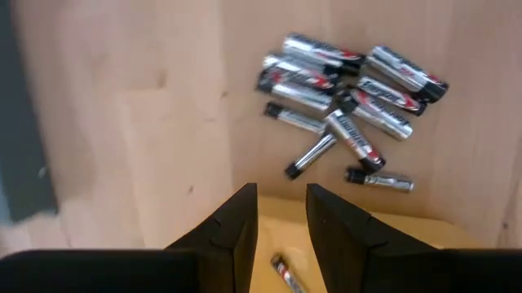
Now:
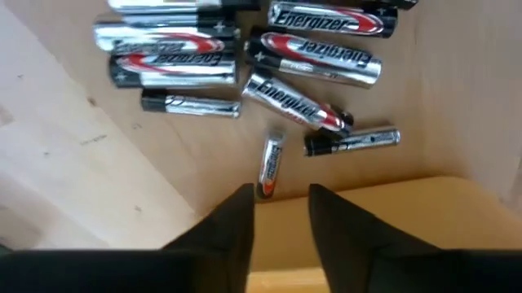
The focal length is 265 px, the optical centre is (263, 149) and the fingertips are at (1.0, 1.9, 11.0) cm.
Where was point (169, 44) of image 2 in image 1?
[300, 74]
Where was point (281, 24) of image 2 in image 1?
[364, 87]
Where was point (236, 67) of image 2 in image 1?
[330, 101]
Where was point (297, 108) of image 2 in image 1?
[355, 138]
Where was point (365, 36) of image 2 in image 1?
[407, 110]
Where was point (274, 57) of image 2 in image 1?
[354, 103]
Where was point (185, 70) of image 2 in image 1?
[300, 92]
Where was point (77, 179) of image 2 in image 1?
[169, 146]
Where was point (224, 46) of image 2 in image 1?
[330, 87]
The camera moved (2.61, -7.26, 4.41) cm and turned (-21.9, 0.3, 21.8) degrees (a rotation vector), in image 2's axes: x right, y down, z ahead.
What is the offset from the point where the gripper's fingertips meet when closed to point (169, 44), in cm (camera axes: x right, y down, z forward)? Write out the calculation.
Same point in image 1: (300, 74)
Lens distortion: small
Corrected for the turn = (300, 74) rotated by (21.9, -0.3, -21.8) degrees = (247, -64)
Shift in y = -64 - 44 = -108 px
Pixels from centre = -64 - 149 = -213 px
Depth = (focal length * move down - pixels from centre * move ahead) / shift = (265 * (-7.26) - (-213) * 4.41) / (-108) = (-1923.9 - (-939.33)) / (-108) = -984.57 / (-108) = 9.1 cm
Right of the camera = (x - centre x) * depth / focal length = (169 - 263) * 9.1 / 265 = -3.2 cm
Down from the camera = (y - centre y) * depth / focal length = (44 - 149) * 9.1 / 265 = -3.6 cm
From the fingertips = (right, down, depth) - fingertips = (-3.2, -3.6, 9.1) - (1.0, 1.9, 11.0) = (-4.2, -5.5, -1.9) cm
Between the fingers? no
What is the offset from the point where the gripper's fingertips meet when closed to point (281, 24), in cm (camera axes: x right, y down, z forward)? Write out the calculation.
Same point in image 1: (364, 87)
Lens distortion: small
Corrected for the turn = (364, 87) rotated by (21.9, -0.3, -21.8) degrees = (326, -78)
Shift in y = -78 - 24 = -102 px
Pixels from centre = -78 - 149 = -227 px
Depth = (focal length * move down - pixels from centre * move ahead) / shift = (265 * (-7.26) - (-227) * 4.41) / (-102) = (-1923.9 - (-1001.07)) / (-102) = -922.83 / (-102) = 9.0 cm
Right of the camera = (x - centre x) * depth / focal length = (281 - 263) * 9.0 / 265 = 0.6 cm
Down from the camera = (y - centre y) * depth / focal length = (24 - 149) * 9.0 / 265 = -4.2 cm
From the fingertips = (right, down, depth) - fingertips = (0.6, -4.2, 9.0) - (1.0, 1.9, 11.0) = (-0.4, -6.1, -2.0) cm
Between the fingers? no
